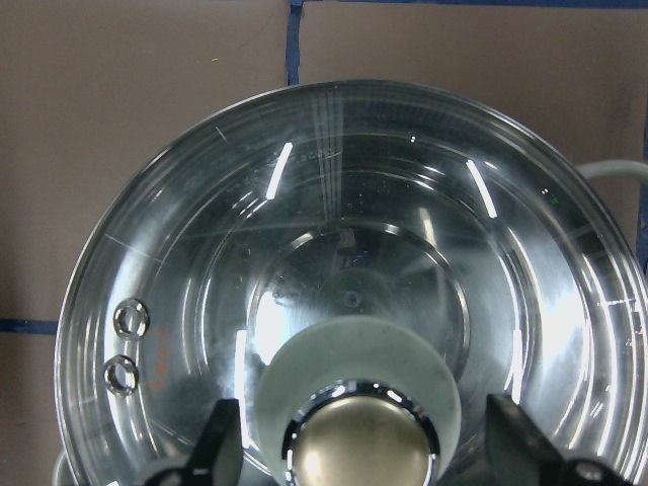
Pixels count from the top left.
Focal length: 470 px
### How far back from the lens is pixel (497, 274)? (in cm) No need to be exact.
24 cm

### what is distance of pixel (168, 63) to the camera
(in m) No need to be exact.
0.32 m

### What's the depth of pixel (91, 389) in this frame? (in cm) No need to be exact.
19 cm

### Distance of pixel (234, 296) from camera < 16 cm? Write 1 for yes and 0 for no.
0

